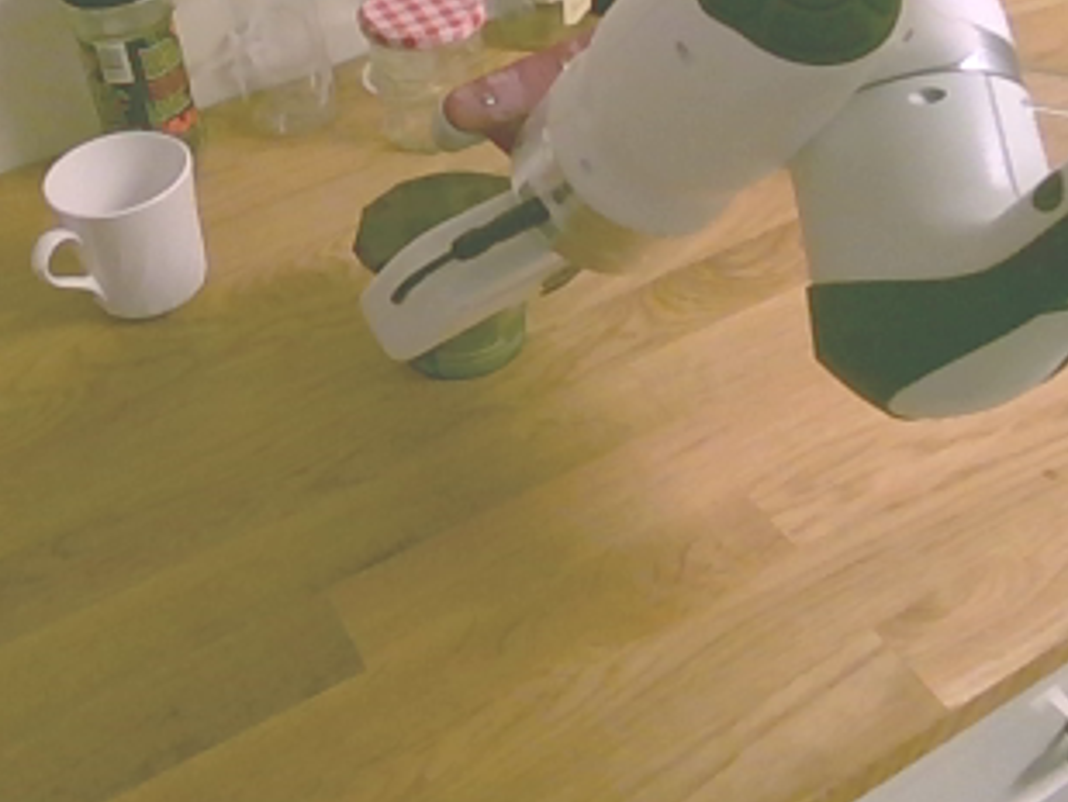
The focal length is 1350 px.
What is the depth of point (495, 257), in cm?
56.2
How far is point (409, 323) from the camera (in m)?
0.574
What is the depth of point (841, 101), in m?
0.466
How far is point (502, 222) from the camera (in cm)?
55.1
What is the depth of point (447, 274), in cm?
55.5
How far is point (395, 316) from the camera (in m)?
0.580
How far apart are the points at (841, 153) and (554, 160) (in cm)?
11.5
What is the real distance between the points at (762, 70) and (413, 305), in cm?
19.5
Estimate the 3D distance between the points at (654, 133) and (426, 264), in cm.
11.3
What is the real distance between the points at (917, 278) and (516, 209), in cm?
19.7
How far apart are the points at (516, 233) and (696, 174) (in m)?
0.101
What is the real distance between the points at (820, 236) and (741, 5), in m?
0.087
